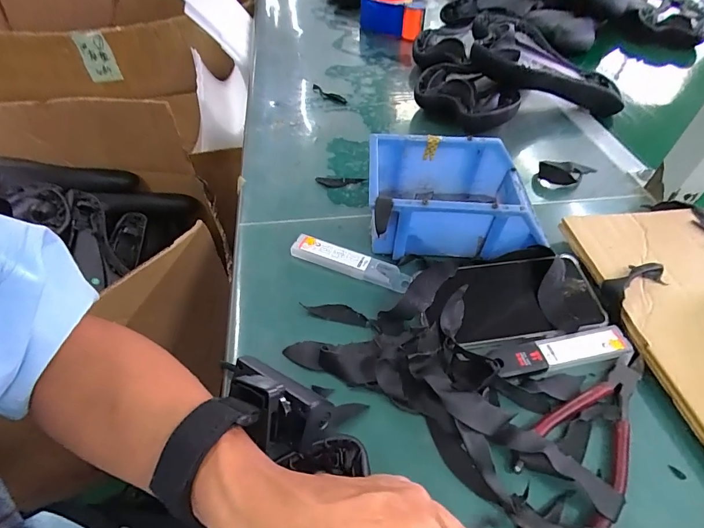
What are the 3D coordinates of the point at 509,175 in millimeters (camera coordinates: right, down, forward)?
(178, -100, 445)

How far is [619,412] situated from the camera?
11.90 inches

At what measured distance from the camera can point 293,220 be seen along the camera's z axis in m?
0.440

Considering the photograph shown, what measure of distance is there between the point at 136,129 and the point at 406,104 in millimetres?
516

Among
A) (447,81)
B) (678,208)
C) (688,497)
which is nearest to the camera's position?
(688,497)

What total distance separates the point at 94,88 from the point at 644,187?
1.141 meters

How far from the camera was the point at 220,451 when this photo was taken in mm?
195

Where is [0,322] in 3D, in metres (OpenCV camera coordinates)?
(-0.179, 0.030, 0.200)

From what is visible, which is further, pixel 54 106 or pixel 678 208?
pixel 54 106

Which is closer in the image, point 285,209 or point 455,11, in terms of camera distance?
point 285,209

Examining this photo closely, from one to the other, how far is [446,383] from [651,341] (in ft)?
0.611

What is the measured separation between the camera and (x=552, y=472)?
0.903 feet

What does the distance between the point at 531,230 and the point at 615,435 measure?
18.0 centimetres

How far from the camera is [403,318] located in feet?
1.162

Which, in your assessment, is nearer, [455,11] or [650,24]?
[455,11]

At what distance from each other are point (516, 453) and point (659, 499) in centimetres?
10.1

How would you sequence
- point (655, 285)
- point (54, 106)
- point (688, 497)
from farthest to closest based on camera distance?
point (54, 106) > point (655, 285) > point (688, 497)

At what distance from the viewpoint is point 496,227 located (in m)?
0.369

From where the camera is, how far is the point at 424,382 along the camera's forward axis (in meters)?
0.310

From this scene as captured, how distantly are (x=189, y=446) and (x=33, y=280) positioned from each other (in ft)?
0.399

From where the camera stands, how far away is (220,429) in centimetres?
20.5

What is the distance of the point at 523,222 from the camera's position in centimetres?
36.3

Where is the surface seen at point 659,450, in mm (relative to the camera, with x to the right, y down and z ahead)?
(227, 138, 290)
